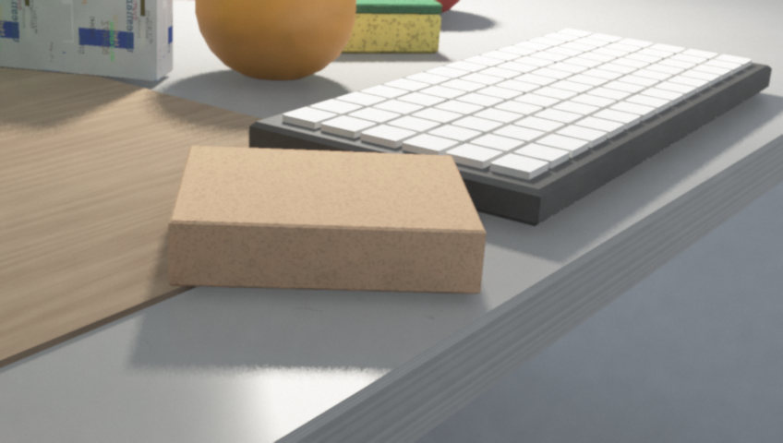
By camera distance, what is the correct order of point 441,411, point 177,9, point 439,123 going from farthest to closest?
point 177,9 > point 439,123 > point 441,411

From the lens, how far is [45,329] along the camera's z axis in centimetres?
31.9

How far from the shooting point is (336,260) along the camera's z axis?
13.90 inches

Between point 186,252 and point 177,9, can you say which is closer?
point 186,252

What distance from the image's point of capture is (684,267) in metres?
2.274

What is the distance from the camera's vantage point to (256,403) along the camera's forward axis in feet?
0.961

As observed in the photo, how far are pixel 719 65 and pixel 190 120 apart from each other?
287mm

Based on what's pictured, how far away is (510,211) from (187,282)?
128 millimetres

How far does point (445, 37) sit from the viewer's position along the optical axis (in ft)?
2.495

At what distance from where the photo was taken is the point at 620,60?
0.629 m

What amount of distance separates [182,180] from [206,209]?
29 mm

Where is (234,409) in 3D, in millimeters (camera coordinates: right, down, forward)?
(-38, 46, 290)

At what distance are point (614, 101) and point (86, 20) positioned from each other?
0.848 feet

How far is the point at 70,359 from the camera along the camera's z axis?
0.309 m

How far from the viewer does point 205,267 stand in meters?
0.350

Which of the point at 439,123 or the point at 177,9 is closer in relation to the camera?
the point at 439,123

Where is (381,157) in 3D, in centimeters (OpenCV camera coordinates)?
(-0.3, -2.3, 41.9)

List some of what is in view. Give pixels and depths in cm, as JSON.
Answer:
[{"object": "keyboard", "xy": [531, 115], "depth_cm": 51.1}]
